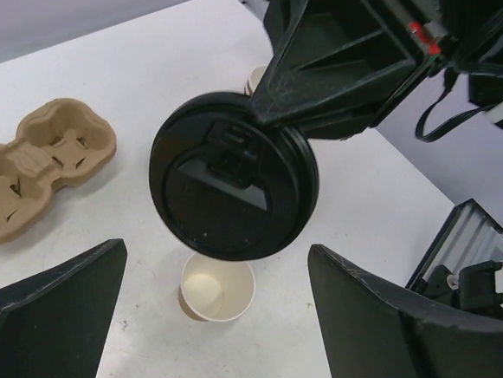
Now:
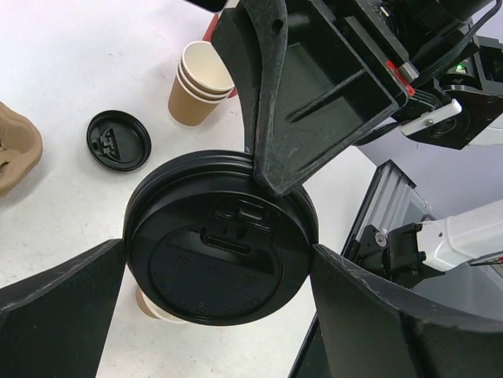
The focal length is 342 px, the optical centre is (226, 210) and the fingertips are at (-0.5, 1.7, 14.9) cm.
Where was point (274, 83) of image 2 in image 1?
[285, 41]
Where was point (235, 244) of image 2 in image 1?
[233, 176]
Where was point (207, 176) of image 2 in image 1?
[211, 110]
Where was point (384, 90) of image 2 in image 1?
[402, 48]
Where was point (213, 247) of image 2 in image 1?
[215, 177]
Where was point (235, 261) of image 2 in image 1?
[234, 193]
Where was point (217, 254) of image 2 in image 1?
[218, 184]
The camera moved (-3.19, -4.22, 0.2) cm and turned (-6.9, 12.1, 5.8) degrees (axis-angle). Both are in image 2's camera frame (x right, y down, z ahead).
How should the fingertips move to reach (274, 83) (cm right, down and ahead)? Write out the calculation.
Same point in image 1: (285, 41)
Lens distortion: small
With the camera's turn undone = (285, 41) rotated by (6.9, -12.1, -5.8) degrees = (193, -14)
Shift in y = -14 - 83 = -97 px
Pixels from centre = -14 - 210 = -224 px
Depth = (focal length × move down - pixels from centre × move ahead) / shift = (342 × (-4.22) - (-224) × 0.2) / (-97) = (-1443.24 - (-44.8)) / (-97) = -1398.44 / (-97) = 14.4 cm
Right of the camera = (x - centre x) × depth / focal length = (274 - 226) × 14.4 / 342 = 2.0 cm
Down from the camera = (y - centre y) × depth / focal length = (83 - 210) × 14.4 / 342 = -5.3 cm
Offset = (right, down, depth) - fingertips = (2.0, -5.3, 14.4) - (-0.5, 1.7, 14.9) = (2.5, -7.0, -0.5) cm
Between the fingers? no
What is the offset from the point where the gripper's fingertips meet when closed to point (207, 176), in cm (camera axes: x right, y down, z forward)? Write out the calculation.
Same point in image 1: (211, 110)
Lens distortion: small
With the camera's turn undone = (211, 110) rotated by (6.9, -12.1, -5.8) degrees = (121, 65)
Shift in y = 65 - 176 = -111 px
Pixels from centre = 65 - 210 = -145 px
Depth = (focal length × move down - pixels from centre × move ahead) / shift = (342 × (-4.22) - (-145) × 0.2) / (-111) = (-1443.24 - (-29)) / (-111) = -1414.24 / (-111) = 12.7 cm
Right of the camera = (x - centre x) × depth / focal length = (207 - 226) × 12.7 / 342 = -0.7 cm
Down from the camera = (y - centre y) × depth / focal length = (176 - 210) × 12.7 / 342 = -1.3 cm
Offset = (right, down, depth) - fingertips = (-0.7, -1.3, 12.7) - (-0.5, 1.7, 14.9) = (-0.2, -3.0, -2.2) cm
Between the fingers? no
